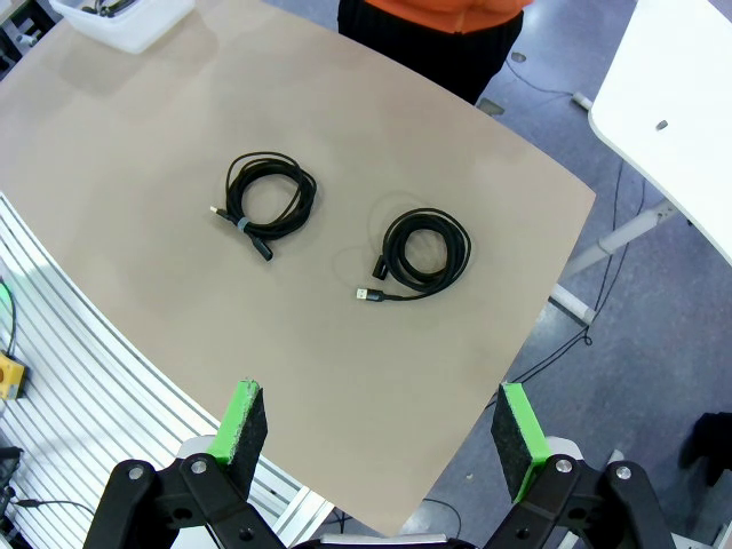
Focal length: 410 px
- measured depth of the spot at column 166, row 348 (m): 0.504
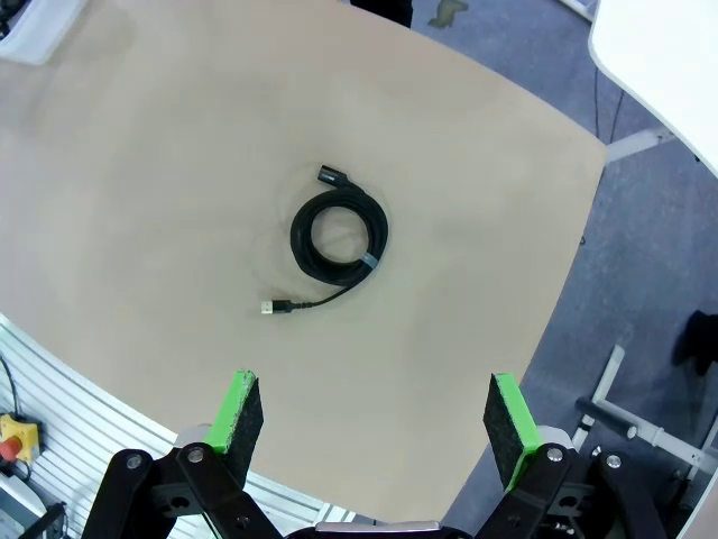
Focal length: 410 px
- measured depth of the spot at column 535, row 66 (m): 1.376
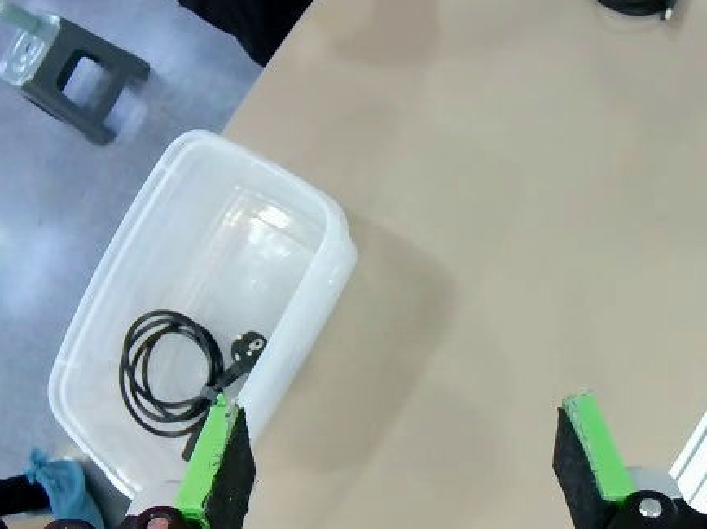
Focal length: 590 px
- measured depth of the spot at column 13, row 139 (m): 2.165
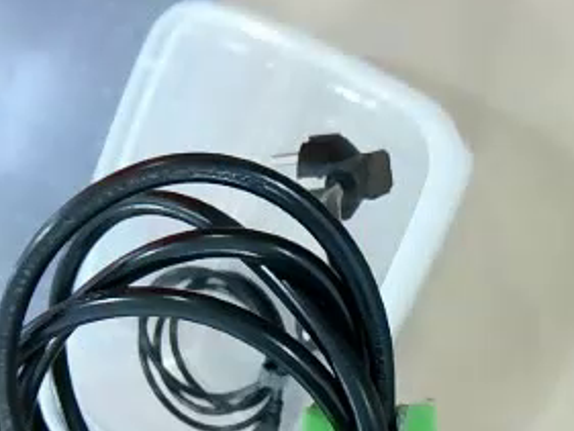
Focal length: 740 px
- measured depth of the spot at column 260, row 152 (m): 0.538
